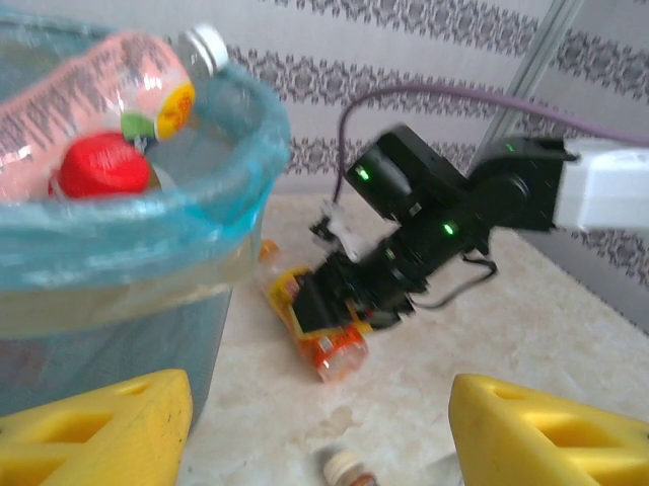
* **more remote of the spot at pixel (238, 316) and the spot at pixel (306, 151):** the spot at pixel (306, 151)
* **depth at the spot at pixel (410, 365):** 0.49m
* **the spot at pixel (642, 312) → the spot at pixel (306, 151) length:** 0.68m
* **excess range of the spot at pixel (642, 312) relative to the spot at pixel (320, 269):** 0.33m
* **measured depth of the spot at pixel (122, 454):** 0.06m
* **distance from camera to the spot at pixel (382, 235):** 0.71m
